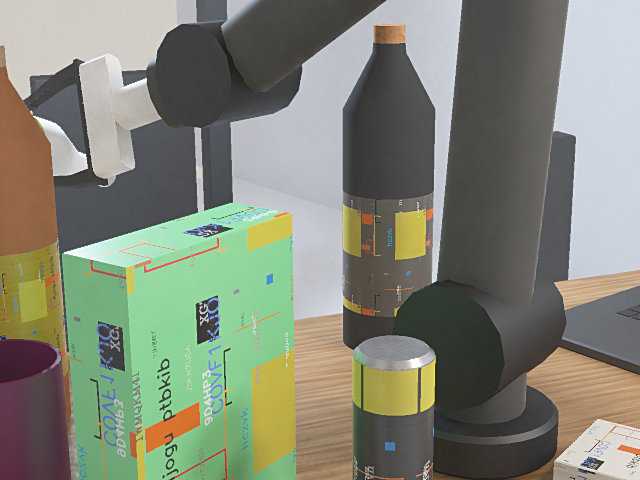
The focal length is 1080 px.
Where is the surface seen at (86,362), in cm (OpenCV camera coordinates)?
(-14.4, 7.6, 66.4)

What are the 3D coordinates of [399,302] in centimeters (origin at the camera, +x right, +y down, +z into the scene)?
(7.6, 6.0, 102.5)

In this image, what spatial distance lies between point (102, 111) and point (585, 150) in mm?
2755

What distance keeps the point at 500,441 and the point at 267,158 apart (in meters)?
4.427

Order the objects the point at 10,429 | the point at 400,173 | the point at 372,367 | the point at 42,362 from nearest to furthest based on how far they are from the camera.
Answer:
the point at 372,367 < the point at 10,429 < the point at 42,362 < the point at 400,173

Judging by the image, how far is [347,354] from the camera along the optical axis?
1043mm

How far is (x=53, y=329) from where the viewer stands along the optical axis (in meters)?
0.871

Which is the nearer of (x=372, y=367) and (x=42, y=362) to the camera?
(x=372, y=367)

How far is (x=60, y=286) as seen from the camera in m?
0.881

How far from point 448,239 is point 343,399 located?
21.8 cm

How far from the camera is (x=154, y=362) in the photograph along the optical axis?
2.151 feet

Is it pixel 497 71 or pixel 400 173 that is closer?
pixel 497 71

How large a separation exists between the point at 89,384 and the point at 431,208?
1.488ft

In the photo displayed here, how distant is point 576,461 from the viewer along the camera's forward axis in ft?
2.523

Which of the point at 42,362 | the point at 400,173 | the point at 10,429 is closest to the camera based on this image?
the point at 10,429

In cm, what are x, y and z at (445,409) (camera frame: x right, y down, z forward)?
(9.6, 12.9, 82.1)

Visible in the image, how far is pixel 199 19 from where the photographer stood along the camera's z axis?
2.577 metres

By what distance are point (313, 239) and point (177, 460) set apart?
3617mm

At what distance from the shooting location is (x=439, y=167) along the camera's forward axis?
13.724ft

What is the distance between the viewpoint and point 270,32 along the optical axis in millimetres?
910

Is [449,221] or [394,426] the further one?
[449,221]

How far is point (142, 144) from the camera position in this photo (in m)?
2.568

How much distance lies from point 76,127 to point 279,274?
6.090 feet
